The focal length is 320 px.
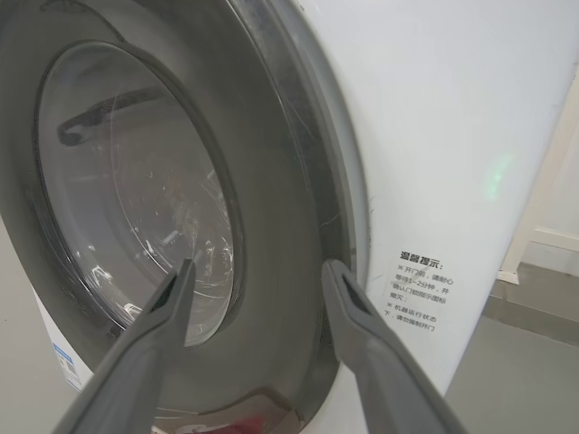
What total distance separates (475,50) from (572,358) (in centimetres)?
103.5

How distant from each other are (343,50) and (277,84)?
5.1 cm

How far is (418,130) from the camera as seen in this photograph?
16.9 centimetres

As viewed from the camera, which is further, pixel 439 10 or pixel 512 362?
pixel 512 362

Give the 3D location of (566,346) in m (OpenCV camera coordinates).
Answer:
(0.711, 0.334, 0.904)

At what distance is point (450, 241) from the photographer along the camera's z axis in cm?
18.2

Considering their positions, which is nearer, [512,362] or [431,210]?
[431,210]

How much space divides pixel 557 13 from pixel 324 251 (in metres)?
0.133

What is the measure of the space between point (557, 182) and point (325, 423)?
97.9 centimetres

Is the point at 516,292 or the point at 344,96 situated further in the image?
the point at 516,292

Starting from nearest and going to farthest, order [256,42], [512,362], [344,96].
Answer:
[256,42] < [344,96] < [512,362]

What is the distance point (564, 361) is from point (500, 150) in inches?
38.44

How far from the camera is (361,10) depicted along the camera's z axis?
0.527 ft

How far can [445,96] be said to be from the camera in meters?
0.160

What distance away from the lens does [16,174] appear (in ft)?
1.095

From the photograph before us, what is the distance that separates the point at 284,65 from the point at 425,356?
18.7 centimetres

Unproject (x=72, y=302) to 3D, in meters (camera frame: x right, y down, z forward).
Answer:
(-0.275, 0.110, 0.376)

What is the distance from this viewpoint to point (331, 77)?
0.175 metres

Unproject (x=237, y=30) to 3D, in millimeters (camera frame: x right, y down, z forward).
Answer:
(-23, -82, 140)

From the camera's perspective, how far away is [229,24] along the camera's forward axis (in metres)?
0.141

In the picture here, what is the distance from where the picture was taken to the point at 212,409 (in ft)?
0.906

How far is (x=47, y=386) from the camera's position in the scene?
1.910 feet

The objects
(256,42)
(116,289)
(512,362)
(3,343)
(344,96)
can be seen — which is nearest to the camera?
(256,42)
